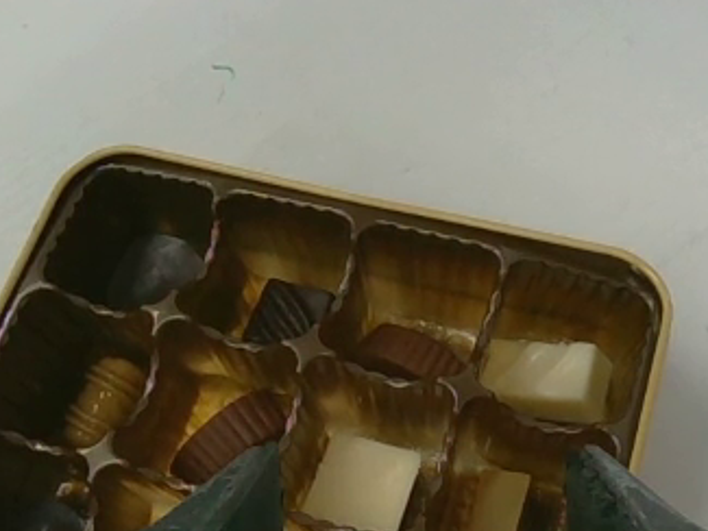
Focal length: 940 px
far object the spot at column 449, row 153 vs the spot at column 456, row 340 ... The spot at column 449, row 153
the spot at column 16, row 173 distance from viewpoint ... 0.364 m
the spot at column 497, row 505 camera distance ... 0.246 m
